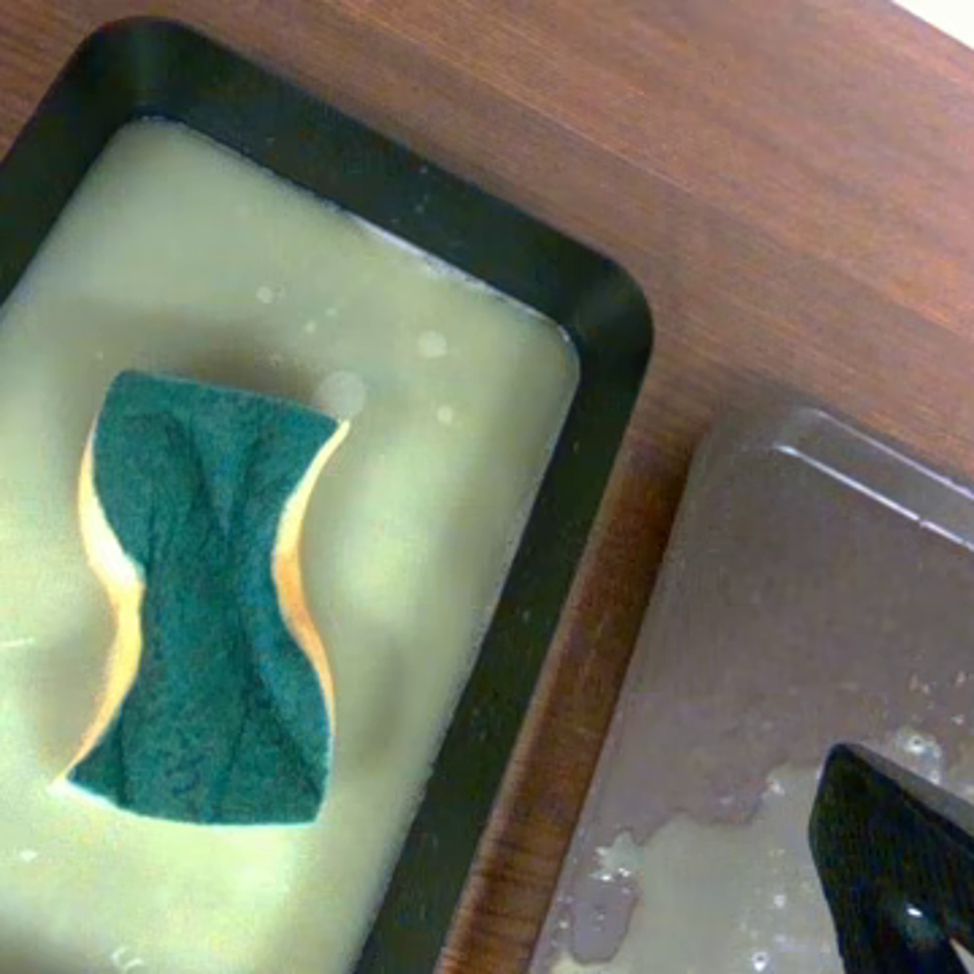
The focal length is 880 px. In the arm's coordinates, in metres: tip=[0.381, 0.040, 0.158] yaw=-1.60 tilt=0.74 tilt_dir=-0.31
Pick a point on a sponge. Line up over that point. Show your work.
Sponge: pixel (206, 742)
Spot straight below the gripper: (252, 747)
Gap right in the picture ≈ -0.012 m
Gap up in the picture ≈ 0.001 m
Picture right, in the arm's axes = (cos(yaw), sin(yaw)) = (cos(-1.60), sin(-1.60)) = (-0.029, -1.000)
Picture up, in the arm's axes = (-sin(yaw), cos(yaw)) = (1.000, -0.029)
Move = gap right × picture right + gap up × picture up = -0.012 × (-0.029, -1.000) + 0.001 × (1.000, -0.029) = (0.001, 0.012) m
New position = tip + move = (0.381, 0.040) + (0.001, 0.012) = (0.382, 0.052) m
Length of the move = √(0.001² + 0.012²) = 0.012 m
Lined up already (within 0.02 m)? 0.012 < 0.02, so yes
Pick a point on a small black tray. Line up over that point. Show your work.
Small black tray: pixel (147, 71)
Spot straight below the gripper: (252, 747)
Gap right in the picture ≈ -0.041 m
Gap up in the picture ≈ 0.198 m
Picture right, in the arm's axes = (cos(yaw), sin(yaw)) = (cos(-1.60), sin(-1.60)) = (-0.029, -1.000)
Picture up, in the arm's axes = (-sin(yaw), cos(yaw)) = (1.000, -0.029)
Move = gap right × picture right + gap up × picture up = -0.041 × (-0.029, -1.000) + 0.198 × (1.000, -0.029) = (0.199, 0.035) m
New position = tip + move = (0.381, 0.040) + (0.199, 0.035) = (0.580, 0.075) m
Length of the move = √(0.199² + 0.035²) = 0.202 m
Lined up already (within 0.02 m)? 0.202 ≥ 0.02, so no
